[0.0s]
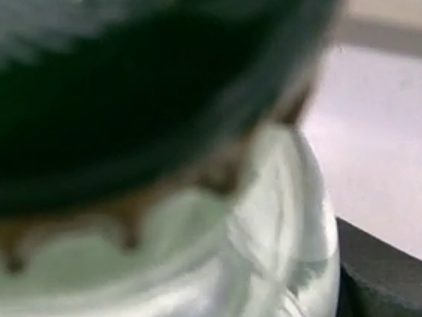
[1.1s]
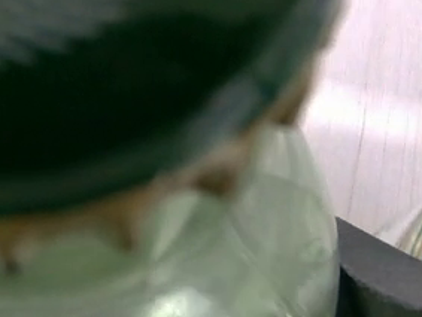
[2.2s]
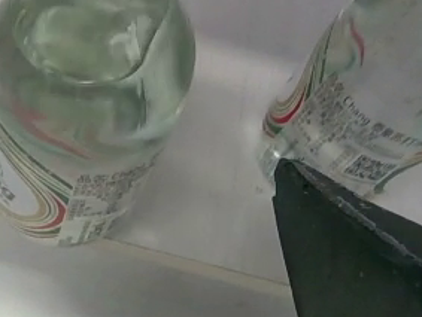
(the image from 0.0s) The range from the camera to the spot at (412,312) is 0.062 meters.
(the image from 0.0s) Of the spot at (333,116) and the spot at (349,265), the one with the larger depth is the spot at (333,116).
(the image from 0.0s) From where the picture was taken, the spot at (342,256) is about 0.090 meters away.
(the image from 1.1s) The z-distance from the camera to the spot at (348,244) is 0.094 meters.
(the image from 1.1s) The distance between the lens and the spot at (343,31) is 0.219 meters.
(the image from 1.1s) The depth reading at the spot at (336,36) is 0.218 meters.
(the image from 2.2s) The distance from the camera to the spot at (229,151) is 0.298 meters.
